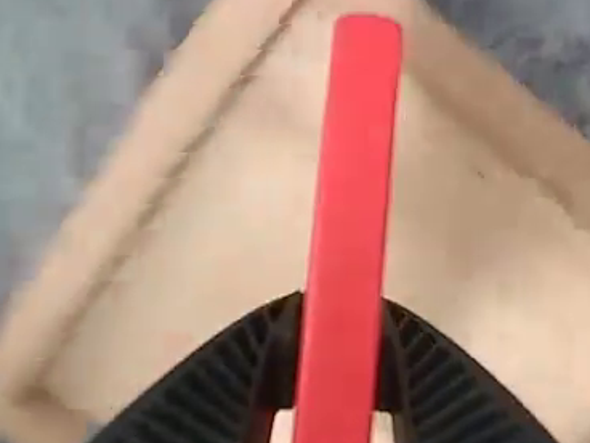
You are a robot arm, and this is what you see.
what is distance of the wooden tray at pixel (130, 206) to the camera
(Unit: mm) Format: JSON
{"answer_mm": 144}

Depth to the spot at (401, 331), please. (Unit: mm) Format: JSON
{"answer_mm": 113}

What's the distance from my viewpoint to the spot at (369, 310) (mm)? Format: JSON
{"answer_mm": 98}

60 mm — is the spot at (60, 28) closer than that to the camera? Format: JSON
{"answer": false}

I'd like the distance from the camera to the spot at (425, 231). (Unit: mm) Format: JSON
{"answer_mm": 143}

The spot at (441, 58) closer than 70 mm to the lens? Format: JSON
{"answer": false}

